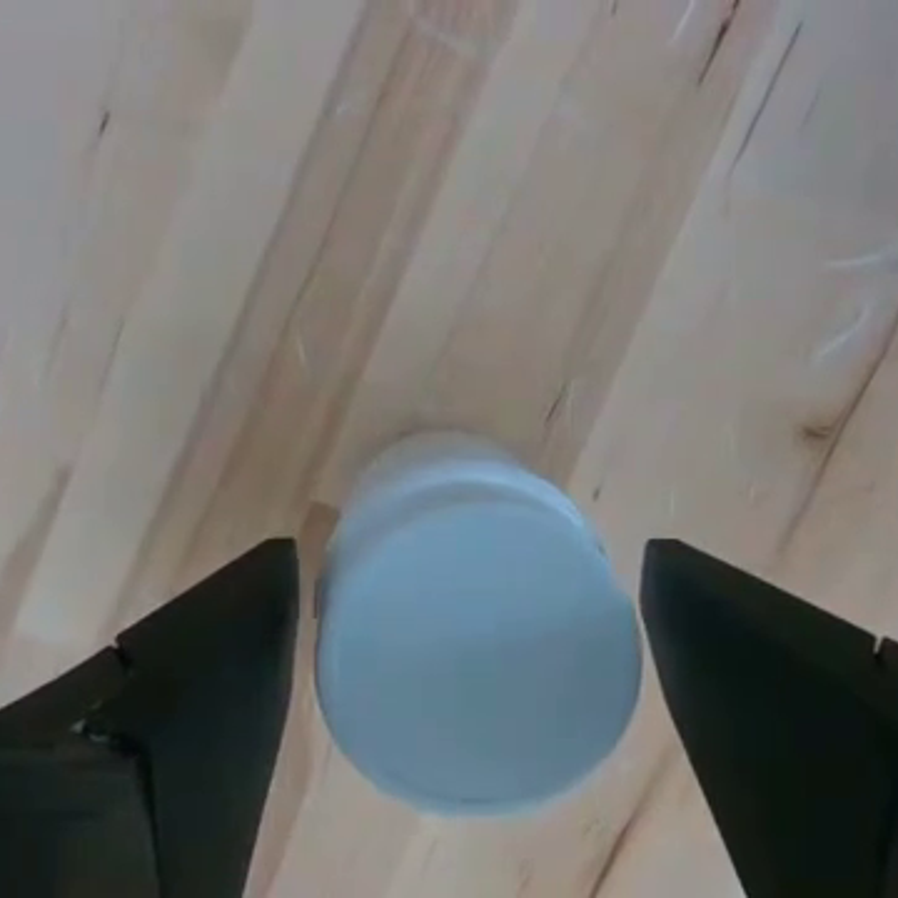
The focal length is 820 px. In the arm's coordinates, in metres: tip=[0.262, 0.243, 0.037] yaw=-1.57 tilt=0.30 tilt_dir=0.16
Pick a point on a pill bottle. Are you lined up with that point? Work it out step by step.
Pill bottle: at (477, 622)
Where the gripper would land: (488, 583)
Error right in the picture ≈ -0.002 m
Error up in the picture ≈ 0.002 m
Picture right, in the arm's axes = (cos(yaw), sin(yaw)) = (cos(-1.57), sin(-1.57)) = (0.001, -1.000)
Picture up, in the arm's axes = (-sin(yaw), cos(yaw)) = (1.000, 0.001)
Move = error right × picture right + error up × picture up = -0.002 × (0.001, -1.000) + 0.002 × (1.000, 0.001) = (0.002, 0.002) m
Target = tip + move = (0.262, 0.243) + (0.002, 0.002) = (0.264, 0.245) m
Length of the move = √(0.002² + 0.002²) = 0.003 m
Lined up (within 0.02 m)? 0.003 < 0.02, so yes
